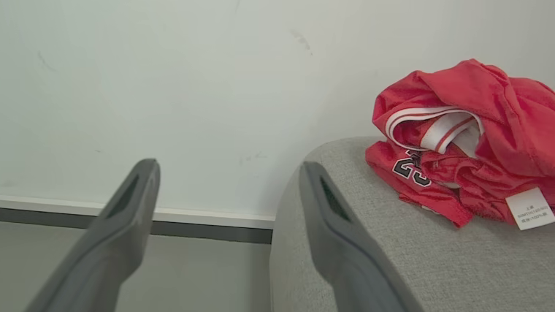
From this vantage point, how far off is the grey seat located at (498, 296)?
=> 273 mm.
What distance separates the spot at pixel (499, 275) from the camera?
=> 288 mm.
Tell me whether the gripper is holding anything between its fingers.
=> No, it's holding nothing.
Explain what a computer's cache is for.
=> A cache keeps frequently used data close at hand so the computer can get to it faster.
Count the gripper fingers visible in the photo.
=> There are two gripper fingers visible.
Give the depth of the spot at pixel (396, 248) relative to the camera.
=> 321 mm.
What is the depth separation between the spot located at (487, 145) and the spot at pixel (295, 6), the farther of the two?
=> 214 mm.
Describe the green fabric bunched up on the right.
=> The bunched-up fabric on the right is red, not green, with some white trim.
